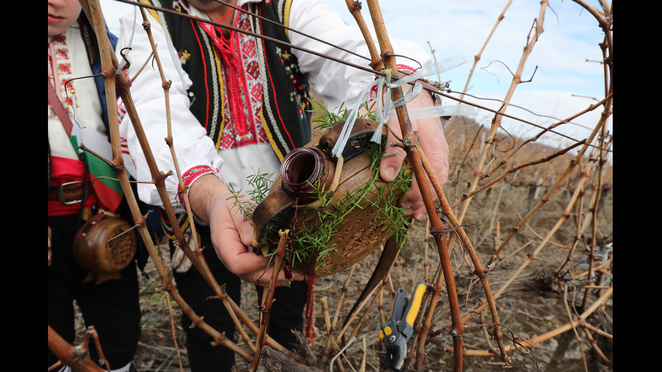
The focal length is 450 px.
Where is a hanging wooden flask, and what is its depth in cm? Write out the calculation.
Pixel: (328, 201)
Opposite edges: (302, 271), (358, 119)
Size in pixels = √((358 - 302)² + (271 - 119)²) = 162 px
Physical size ≈ 24.3 cm
Depth = focal length × physical size / size in pixels = 450 × 24.3 / 162 = 67.5 cm
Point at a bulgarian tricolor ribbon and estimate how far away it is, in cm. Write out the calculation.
Pixel: (98, 165)
Opposite edges: (77, 117), (116, 209)
Size in pixels = √((116 - 77)² + (209 - 117)²) = 100 px
Physical size ≈ 24.5 cm
Depth = focal length × physical size / size in pixels = 450 × 24.5 / 100 = 110.2 cm
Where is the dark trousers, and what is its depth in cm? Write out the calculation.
Pixel: (92, 299)
Opposite edges: (48, 217), (130, 361)
Size in pixels = √((130 - 48)² + (361 - 217)²) = 166 px
Physical size ≈ 44.0 cm
Depth = focal length × physical size / size in pixels = 450 × 44.0 / 166 = 119.3 cm
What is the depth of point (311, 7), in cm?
107.0
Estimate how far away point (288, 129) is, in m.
1.13
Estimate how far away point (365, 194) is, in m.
0.67
